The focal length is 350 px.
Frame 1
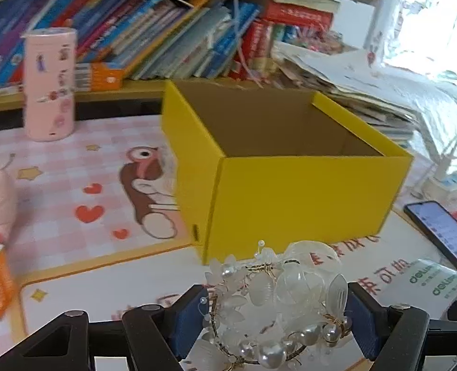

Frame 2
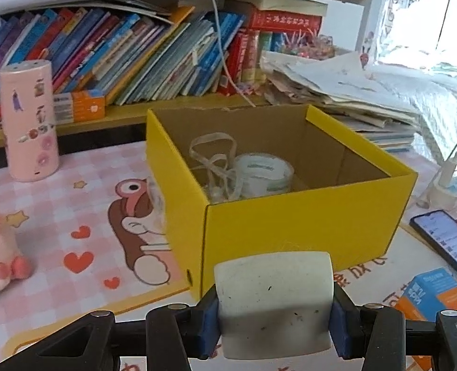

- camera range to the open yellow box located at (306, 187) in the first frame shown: 32.2 centimetres
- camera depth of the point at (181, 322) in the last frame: 9.8 centimetres
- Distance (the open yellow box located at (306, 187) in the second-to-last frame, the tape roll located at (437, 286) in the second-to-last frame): 16.6 centimetres
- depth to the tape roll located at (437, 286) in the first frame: 17.5 centimetres
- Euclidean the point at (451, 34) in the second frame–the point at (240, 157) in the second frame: 163.3 centimetres
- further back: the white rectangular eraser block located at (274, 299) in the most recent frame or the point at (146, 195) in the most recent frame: The point at (146, 195) in the most recent frame
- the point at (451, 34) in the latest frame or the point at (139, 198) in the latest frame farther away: The point at (451, 34) in the latest frame
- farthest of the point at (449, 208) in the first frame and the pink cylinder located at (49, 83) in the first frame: The point at (449, 208) in the first frame
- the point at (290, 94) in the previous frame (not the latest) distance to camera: 50.7 centimetres
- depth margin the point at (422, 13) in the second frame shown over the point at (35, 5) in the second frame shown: 83.5 centimetres
